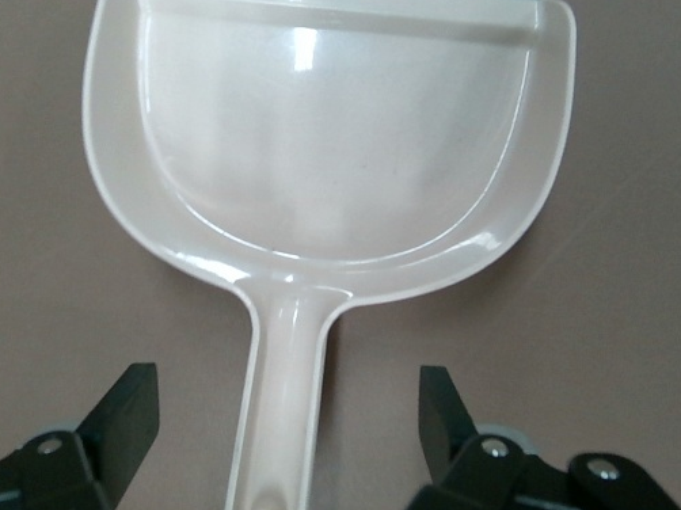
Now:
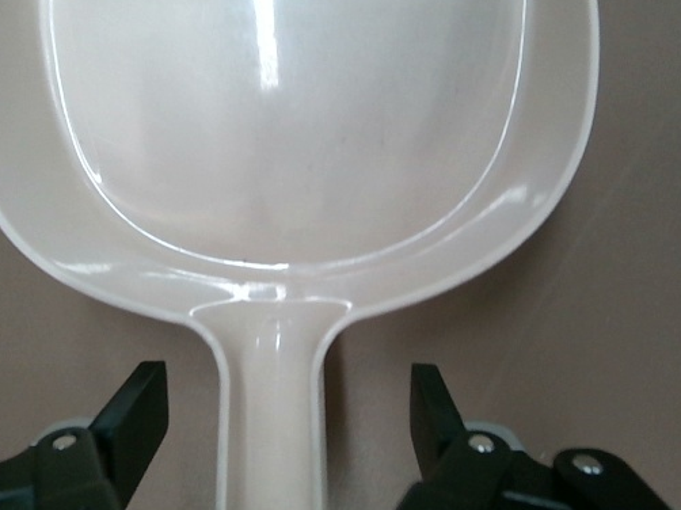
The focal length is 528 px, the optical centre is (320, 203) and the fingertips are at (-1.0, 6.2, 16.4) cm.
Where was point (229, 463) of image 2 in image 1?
[248, 396]
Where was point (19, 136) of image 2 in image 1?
[114, 127]
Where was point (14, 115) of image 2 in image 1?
[112, 111]
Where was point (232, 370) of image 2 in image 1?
[262, 329]
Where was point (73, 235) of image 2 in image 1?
[149, 209]
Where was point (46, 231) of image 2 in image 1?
[131, 204]
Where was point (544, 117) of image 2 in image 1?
[523, 173]
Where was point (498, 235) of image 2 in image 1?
[466, 261]
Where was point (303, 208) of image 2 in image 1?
[326, 213]
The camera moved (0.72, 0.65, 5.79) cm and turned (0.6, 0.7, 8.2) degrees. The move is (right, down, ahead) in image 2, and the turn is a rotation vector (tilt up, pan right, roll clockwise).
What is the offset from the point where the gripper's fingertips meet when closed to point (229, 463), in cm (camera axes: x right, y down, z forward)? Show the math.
Match in image 1: (248, 396)
Lens distortion: small
With the camera's turn undone = (248, 396) rotated by (-0.6, -0.7, -8.2) degrees = (270, 411)
Disparity in y = 411 − 463 = -52 px
Pixels from centre = 411 − 203 = 208 px
Depth = (focal length × move down − pixels from centre × move ahead) ÷ disparity = (528 × 0.65 − 208 × 5.79) ÷ (-52) = (343.2 − 1204.32) ÷ (-52) = -861.12 ÷ (-52) = 16.6 cm
Right of the camera = (x − centre x) × depth ÷ focal length = (229 − 320) × 16.6 ÷ 528 = -2.9 cm
Down from the camera = (y − centre y) × depth ÷ focal length = (463 − 203) × 16.6 ÷ 528 = 8.2 cm
Offset = (right, down, depth) − fingertips = (-2.9, 8.2, 16.6) − (-1.0, 6.2, 16.4) = (-1.9, 2.0, 0.2) cm
Is that point where the fingertips would close? no
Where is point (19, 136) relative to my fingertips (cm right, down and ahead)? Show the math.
Match in image 1: (114, 127)
Lens distortion: small
With the camera's turn undone = (114, 127) rotated by (-0.6, -0.7, -8.2) degrees = (98, 163)
Disparity in x = 98 − 19 = 79 px
Pixels from centre = 98 − 320 = -222 px
Depth = (focal length × move right − pixels from centre × move ahead) ÷ disparity = (528 × 0.72 − (-222) × 5.79) ÷ 79 = (380.16 − (-1285.38)) ÷ 79 = 1665.54 ÷ 79 = 21.1 cm
Right of the camera = (x − centre x) × depth ÷ focal length = (19 − 320) × 21.1 ÷ 528 = -12.0 cm
Down from the camera = (y − centre y) × depth ÷ focal length = (136 − 203) × 21.1 ÷ 528 = -2.7 cm
Offset = (right, down, depth) − fingertips = (-12.0, -2.7, 21.1) − (-1.0, 6.2, 16.4) = (-11.0, -8.9, 4.7) cm
Is that point where the fingertips would close? no
